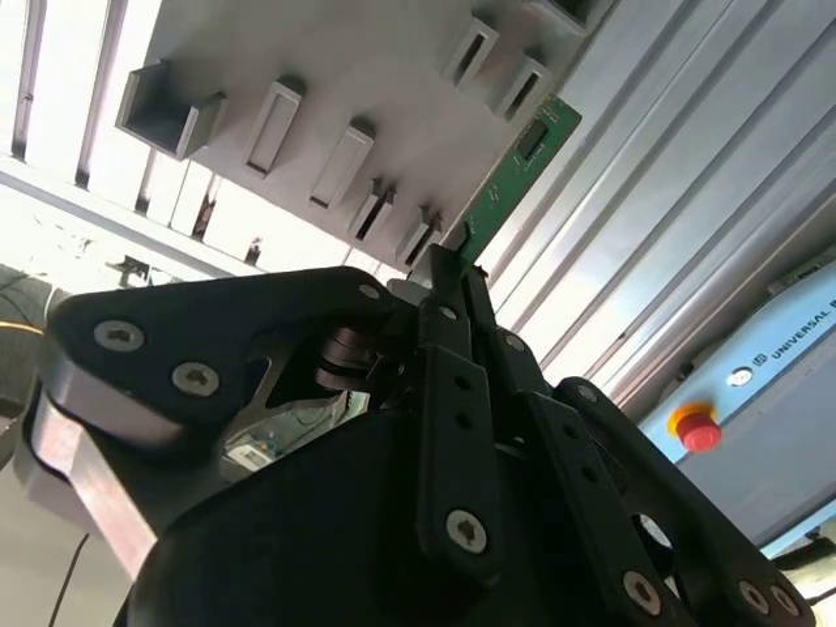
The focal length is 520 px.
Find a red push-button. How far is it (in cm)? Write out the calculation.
Location: (692, 425)
Endpoints: (687, 404), (700, 452)
Apparent size = √((700 - 687)² + (452 - 404)²) = 50 px
Real size ≈ 3.6 cm
Depth = focal length · real size / apparent size = 520 · 3.6 / 50 = 37.4 cm
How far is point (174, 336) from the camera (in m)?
0.080
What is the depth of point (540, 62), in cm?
29.5
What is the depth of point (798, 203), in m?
0.342
